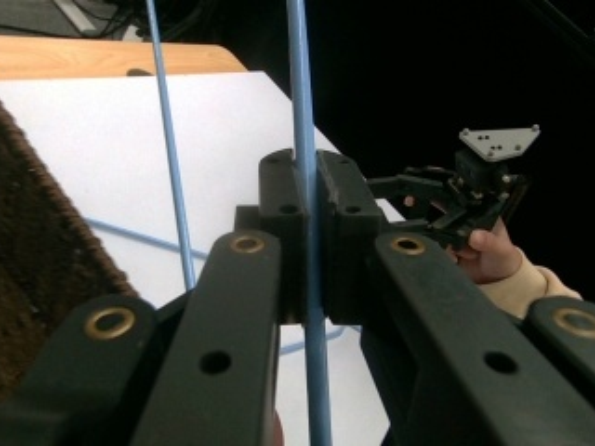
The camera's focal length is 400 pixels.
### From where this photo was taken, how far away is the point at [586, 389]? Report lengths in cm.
Approx. 5.5 cm.

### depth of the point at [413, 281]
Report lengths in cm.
Approx. 7.0 cm.

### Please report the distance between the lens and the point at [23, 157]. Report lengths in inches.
Approx. 8.3 in.

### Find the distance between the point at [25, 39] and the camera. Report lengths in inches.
Approx. 18.2 in.

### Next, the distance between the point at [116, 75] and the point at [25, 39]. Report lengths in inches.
Approx. 4.2 in.

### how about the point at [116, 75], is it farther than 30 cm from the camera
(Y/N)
Y.

